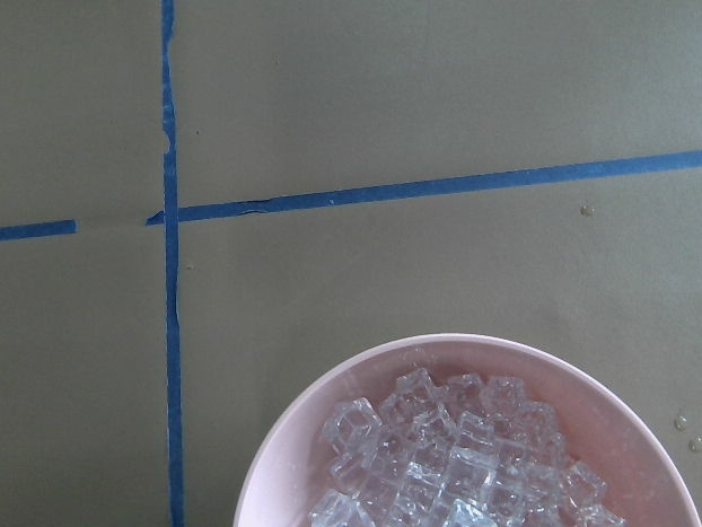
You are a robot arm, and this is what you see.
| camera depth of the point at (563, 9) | 0.346 m |
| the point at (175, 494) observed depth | 0.344 m |
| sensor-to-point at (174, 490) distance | 0.345 m |
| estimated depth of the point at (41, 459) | 0.360 m |
